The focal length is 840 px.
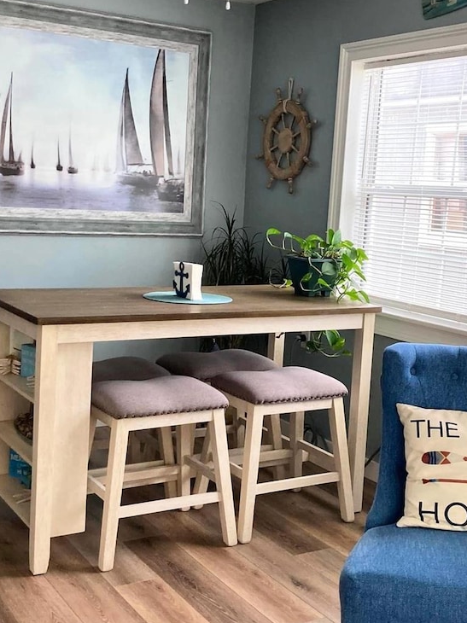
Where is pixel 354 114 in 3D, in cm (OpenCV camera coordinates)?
(60, -98, 413)

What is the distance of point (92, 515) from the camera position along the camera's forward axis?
3372 mm

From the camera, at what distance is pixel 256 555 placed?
10.2 feet

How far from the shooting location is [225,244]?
4.83m

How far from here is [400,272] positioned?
3.97 metres

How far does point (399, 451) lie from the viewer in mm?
2490

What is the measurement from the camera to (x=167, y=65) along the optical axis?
456 cm

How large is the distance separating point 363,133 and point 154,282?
1.44 meters

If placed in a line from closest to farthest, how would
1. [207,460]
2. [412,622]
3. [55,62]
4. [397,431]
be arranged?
[412,622] → [397,431] → [207,460] → [55,62]

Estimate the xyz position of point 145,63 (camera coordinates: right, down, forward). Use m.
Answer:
(-0.47, -1.33, 4.49)

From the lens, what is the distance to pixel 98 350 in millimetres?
4583

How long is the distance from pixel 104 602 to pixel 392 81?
2.66 m

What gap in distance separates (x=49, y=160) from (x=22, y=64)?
1.59 feet

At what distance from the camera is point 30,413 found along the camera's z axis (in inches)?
129

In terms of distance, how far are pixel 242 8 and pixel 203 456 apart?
8.66 ft

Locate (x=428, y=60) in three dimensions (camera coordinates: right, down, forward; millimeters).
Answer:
(875, -1130, 3732)

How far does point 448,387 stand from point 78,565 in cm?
142

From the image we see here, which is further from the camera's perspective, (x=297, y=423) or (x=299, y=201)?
(x=299, y=201)

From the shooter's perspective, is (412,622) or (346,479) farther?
(346,479)

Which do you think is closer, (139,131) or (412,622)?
(412,622)

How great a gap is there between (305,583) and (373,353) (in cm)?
145

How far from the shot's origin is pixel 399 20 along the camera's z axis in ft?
12.5

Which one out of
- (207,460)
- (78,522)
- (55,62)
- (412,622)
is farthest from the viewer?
(55,62)
